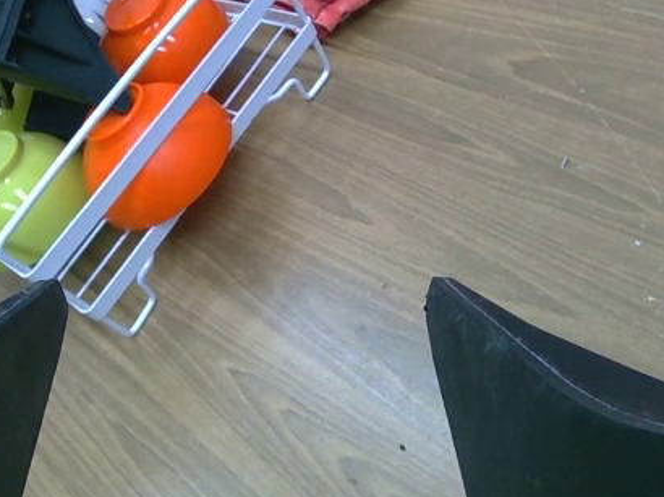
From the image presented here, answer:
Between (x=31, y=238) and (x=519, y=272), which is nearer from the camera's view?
(x=519, y=272)

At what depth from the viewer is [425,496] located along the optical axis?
33.4 centimetres

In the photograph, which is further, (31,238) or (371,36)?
(371,36)

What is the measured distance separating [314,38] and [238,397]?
261 mm

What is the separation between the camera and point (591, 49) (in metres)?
0.432

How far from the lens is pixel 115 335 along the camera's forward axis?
1.450ft

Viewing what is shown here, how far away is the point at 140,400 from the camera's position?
412 mm

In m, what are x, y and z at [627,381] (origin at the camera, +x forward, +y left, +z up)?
(0.089, -0.039, -0.018)

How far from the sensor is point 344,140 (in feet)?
1.514

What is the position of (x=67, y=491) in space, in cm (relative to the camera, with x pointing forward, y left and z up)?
(39.7, 16.8, -15.5)

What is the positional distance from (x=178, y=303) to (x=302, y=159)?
0.449ft

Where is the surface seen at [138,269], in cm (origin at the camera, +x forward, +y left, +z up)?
(42.7, 13.3, -1.4)

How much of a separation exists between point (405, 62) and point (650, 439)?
17.41 inches

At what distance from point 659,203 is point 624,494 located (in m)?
0.337

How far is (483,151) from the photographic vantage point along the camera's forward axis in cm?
42.0

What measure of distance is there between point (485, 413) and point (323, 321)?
286 mm

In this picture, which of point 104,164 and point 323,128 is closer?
point 104,164

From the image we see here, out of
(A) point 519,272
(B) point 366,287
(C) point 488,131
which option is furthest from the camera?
(C) point 488,131

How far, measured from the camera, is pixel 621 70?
41.8 cm

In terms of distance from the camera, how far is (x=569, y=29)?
1.461 feet

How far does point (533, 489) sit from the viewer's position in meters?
0.096

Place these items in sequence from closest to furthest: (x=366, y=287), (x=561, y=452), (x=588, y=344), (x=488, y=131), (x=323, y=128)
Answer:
(x=561, y=452), (x=588, y=344), (x=366, y=287), (x=488, y=131), (x=323, y=128)

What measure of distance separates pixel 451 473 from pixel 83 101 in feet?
0.983
